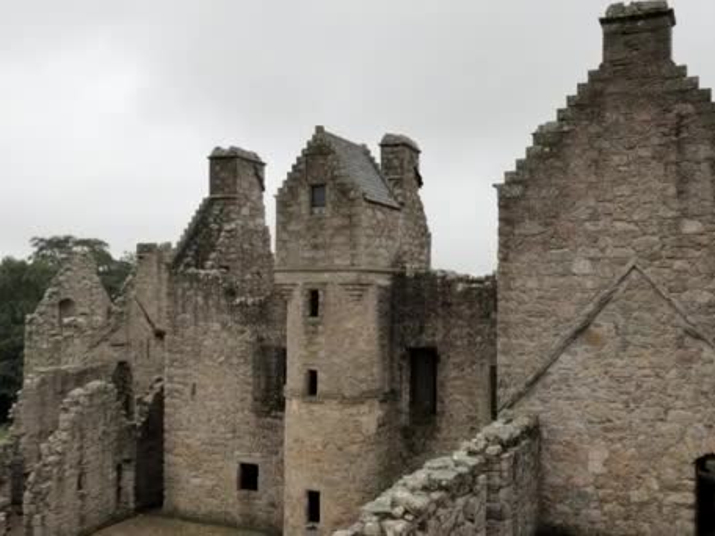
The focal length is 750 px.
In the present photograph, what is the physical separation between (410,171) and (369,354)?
16.1 feet

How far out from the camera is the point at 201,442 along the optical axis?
18.4m

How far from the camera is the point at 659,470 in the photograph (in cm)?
1029

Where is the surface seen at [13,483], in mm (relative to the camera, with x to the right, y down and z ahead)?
(-8300, 5211, 18609)

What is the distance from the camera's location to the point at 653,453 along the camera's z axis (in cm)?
1034

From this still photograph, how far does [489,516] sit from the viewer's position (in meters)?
9.10

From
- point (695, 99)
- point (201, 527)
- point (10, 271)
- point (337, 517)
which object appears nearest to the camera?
point (695, 99)

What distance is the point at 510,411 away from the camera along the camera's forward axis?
11.3 m

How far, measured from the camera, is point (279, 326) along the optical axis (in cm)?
1758

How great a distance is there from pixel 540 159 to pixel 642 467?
187 inches

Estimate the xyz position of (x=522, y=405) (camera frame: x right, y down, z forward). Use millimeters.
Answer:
(2501, 2076, 11212)

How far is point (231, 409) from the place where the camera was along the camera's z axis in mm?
18074

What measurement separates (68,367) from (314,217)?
1093cm

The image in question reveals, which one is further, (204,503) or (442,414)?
(204,503)

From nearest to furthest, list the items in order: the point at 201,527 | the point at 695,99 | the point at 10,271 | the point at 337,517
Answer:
the point at 695,99, the point at 337,517, the point at 201,527, the point at 10,271

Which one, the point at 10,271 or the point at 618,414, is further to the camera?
the point at 10,271

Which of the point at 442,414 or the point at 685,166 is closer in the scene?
the point at 685,166

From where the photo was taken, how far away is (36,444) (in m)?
19.7

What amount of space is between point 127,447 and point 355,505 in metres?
7.69

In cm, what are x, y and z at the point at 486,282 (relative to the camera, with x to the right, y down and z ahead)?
(257, 30, 1475)

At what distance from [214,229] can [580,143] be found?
11.4m

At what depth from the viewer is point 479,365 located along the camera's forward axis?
14754mm

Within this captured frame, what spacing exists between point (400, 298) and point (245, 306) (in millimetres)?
4340
